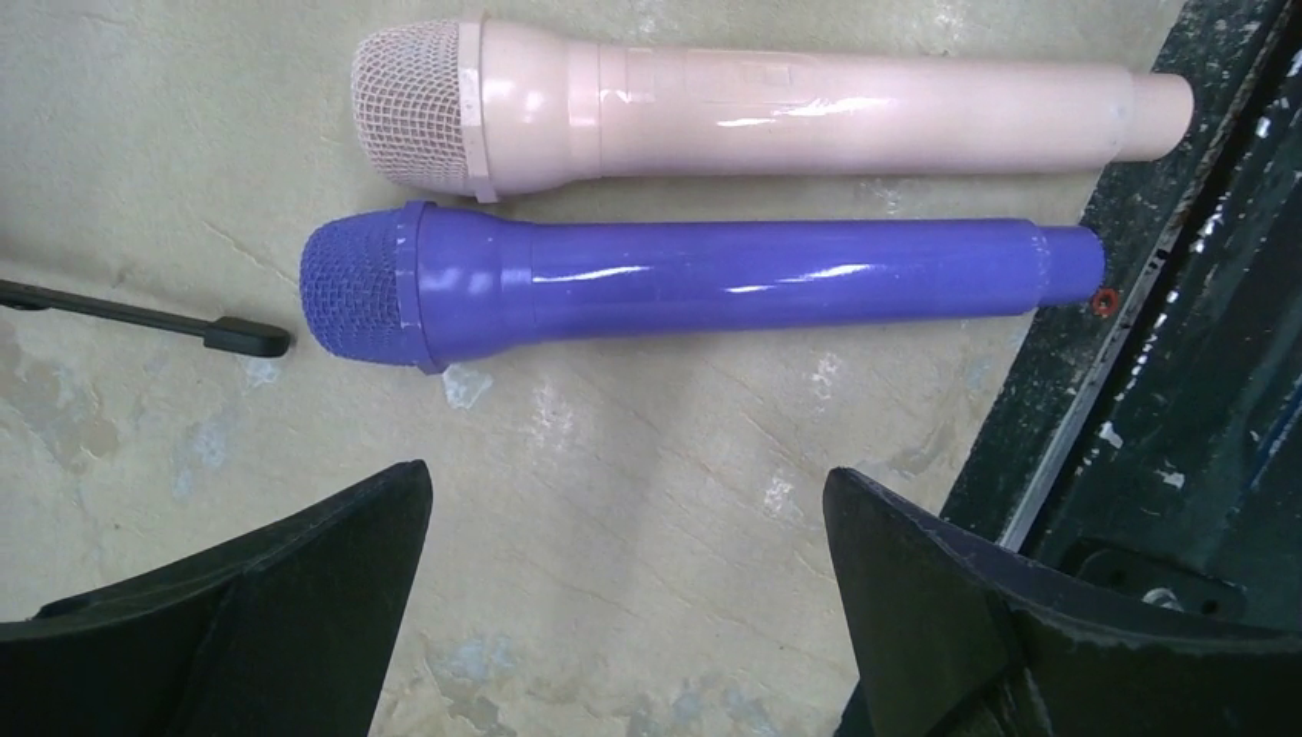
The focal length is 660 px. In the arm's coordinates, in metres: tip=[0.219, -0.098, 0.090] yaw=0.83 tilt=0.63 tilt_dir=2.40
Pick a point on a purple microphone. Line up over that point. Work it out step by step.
Purple microphone: at (707, 284)
Going straight down, the gripper lands at: (636, 392)
Gap right in the image ≈ 0.020 m
Gap up in the image ≈ 0.040 m
Image right, in the arm's axes = (cos(yaw), sin(yaw)) = (cos(0.83), sin(0.83)) = (0.675, 0.738)
Image up, in the arm's axes = (-sin(yaw), cos(yaw)) = (-0.738, 0.675)
Move = gap right × image right + gap up × image up = 0.020 × (0.675, 0.738) + 0.040 × (-0.738, 0.675) = (-0.016, 0.042) m
New position = tip + move = (0.219, -0.098) + (-0.016, 0.042) = (0.203, -0.056) m
Distance to move = √((-0.016)² + 0.042²) = 0.045 m
Lined up to begin with (within 0.02 m)? 0.045 ≥ 0.02, so no
